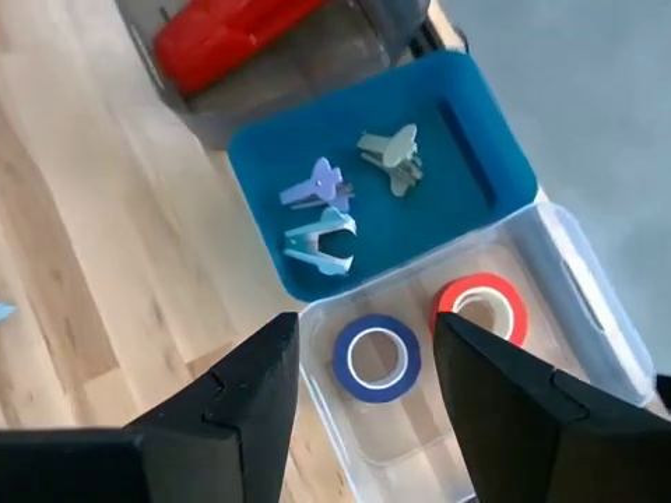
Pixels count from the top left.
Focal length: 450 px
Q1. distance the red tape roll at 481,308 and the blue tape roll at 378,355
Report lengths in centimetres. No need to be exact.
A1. 8 centimetres

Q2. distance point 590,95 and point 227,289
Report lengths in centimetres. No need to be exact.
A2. 143 centimetres

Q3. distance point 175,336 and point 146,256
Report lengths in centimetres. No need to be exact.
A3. 7 centimetres

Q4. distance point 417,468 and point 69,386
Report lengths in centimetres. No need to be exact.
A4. 27 centimetres

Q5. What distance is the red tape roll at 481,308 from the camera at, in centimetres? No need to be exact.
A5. 32 centimetres

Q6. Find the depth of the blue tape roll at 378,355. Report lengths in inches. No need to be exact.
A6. 13 inches

